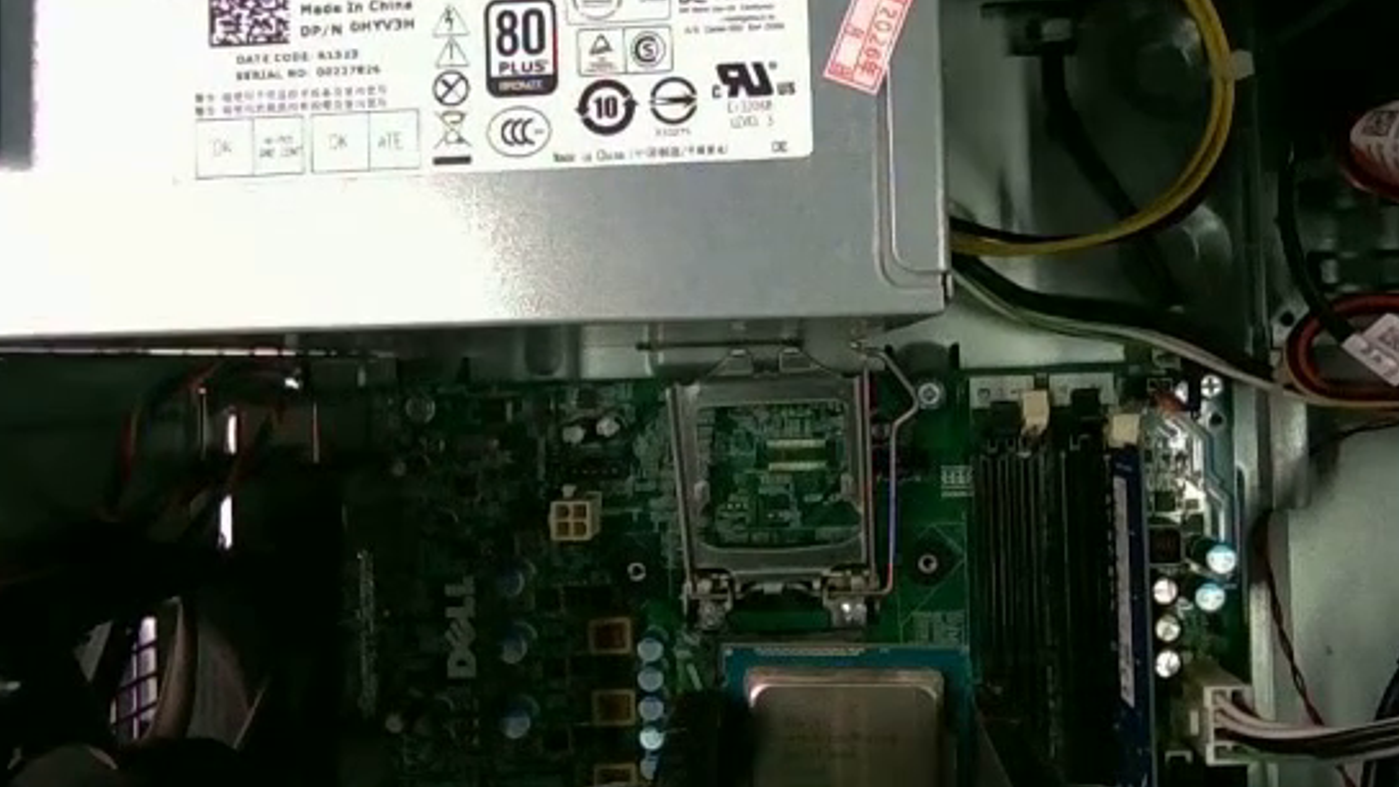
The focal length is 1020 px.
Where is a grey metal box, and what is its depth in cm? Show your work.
Location: (96, 245)
Edge pixels: (1, 25), (934, 2)
Span in pixels = √((934 - 1)² + (25 - 2)²) = 933 px
Actual span ≈ 11.6 cm
Distance from the camera = focal length × actual span / span in pixels = 1020 × 11.6 / 933 = 12.7 cm
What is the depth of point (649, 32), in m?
0.124
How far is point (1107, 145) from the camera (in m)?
0.276
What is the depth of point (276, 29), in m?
0.125
